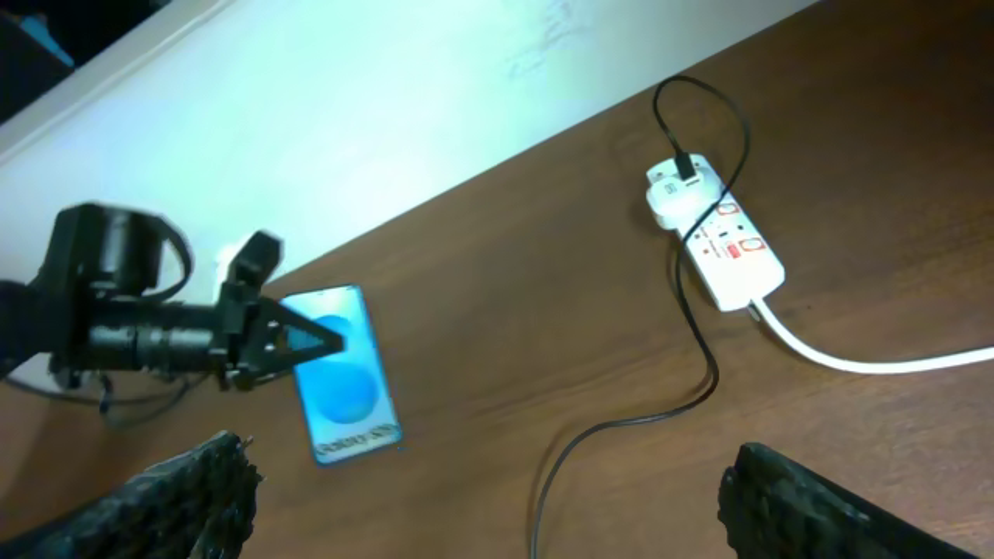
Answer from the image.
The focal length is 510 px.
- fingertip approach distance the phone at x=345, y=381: 11.8 inches
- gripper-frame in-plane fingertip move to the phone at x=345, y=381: 5.3 inches left / 7.9 inches down
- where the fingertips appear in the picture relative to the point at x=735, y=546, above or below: above
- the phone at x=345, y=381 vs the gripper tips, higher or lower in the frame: higher
